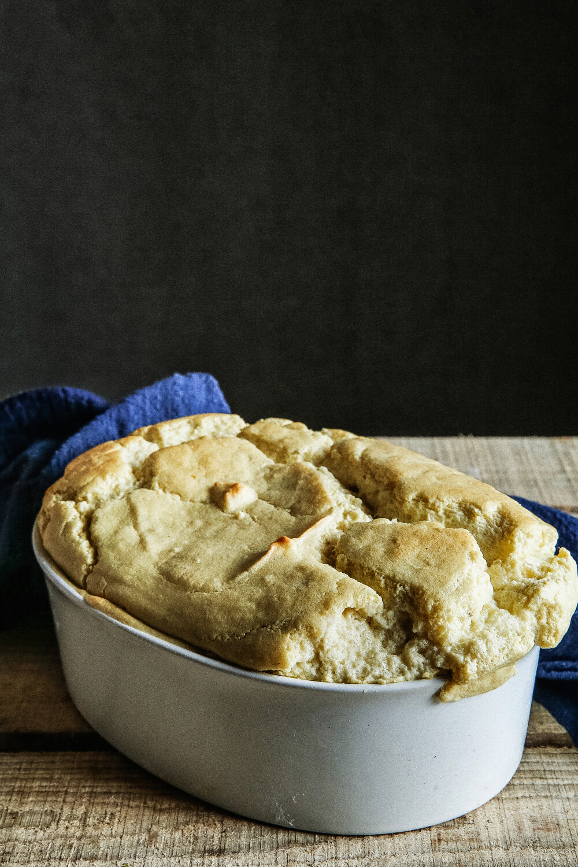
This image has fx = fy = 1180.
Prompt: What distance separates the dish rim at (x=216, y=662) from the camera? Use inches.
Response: ~20.5in

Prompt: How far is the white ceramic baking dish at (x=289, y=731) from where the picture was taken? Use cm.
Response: ~52.5cm

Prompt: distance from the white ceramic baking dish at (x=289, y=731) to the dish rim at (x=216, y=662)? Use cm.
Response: ~4.5cm

